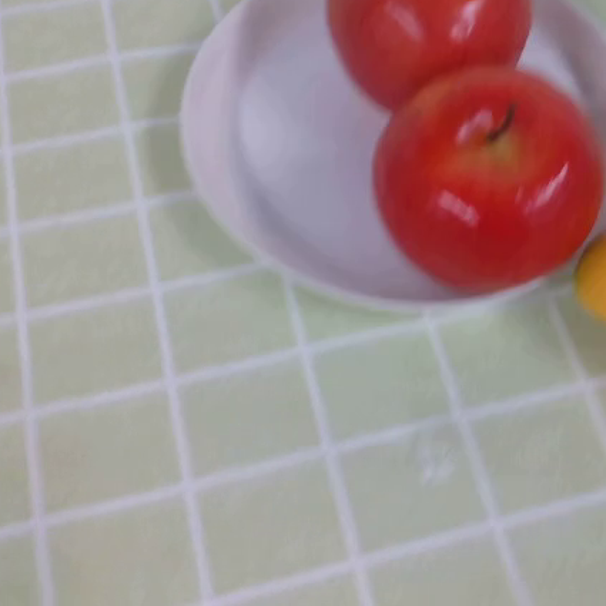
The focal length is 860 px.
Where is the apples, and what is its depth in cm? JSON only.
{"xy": [489, 176], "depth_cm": 27.3}
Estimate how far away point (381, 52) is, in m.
0.316
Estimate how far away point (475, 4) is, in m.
0.306
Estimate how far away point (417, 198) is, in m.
0.281
